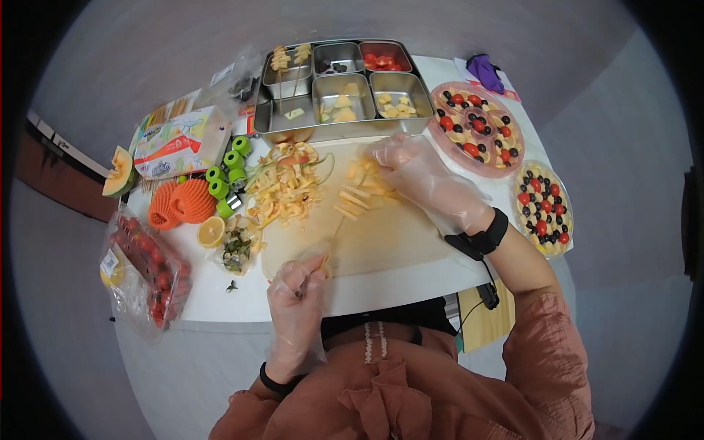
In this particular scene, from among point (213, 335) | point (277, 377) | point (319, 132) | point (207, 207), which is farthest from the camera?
point (213, 335)

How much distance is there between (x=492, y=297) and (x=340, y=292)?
57.7 cm

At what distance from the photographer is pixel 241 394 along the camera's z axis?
0.248 meters

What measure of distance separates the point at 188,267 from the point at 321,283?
272mm

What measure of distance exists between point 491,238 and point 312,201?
27.4cm

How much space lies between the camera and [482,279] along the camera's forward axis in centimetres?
36.6

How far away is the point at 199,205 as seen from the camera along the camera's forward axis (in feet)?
1.022

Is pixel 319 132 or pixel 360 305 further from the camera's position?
pixel 319 132

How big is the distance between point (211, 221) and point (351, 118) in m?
0.319

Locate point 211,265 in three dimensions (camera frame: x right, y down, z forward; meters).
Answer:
(-0.254, 0.074, 0.338)

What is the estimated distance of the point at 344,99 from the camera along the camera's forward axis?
0.417 m

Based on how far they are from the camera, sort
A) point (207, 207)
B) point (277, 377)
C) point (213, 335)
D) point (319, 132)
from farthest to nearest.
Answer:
point (213, 335), point (319, 132), point (207, 207), point (277, 377)

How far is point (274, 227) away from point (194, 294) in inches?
8.23

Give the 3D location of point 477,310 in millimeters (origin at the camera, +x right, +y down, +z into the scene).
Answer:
(390, 274, 604)

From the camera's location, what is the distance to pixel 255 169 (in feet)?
1.235

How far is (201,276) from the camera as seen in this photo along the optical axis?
1.087 ft

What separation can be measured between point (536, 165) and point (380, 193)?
407mm

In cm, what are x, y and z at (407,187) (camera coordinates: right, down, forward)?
(6.7, -4.7, 28.3)

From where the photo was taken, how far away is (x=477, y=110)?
0.426 metres

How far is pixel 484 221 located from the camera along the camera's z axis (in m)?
0.251

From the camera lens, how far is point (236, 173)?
0.362 meters

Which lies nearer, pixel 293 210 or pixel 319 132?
pixel 293 210
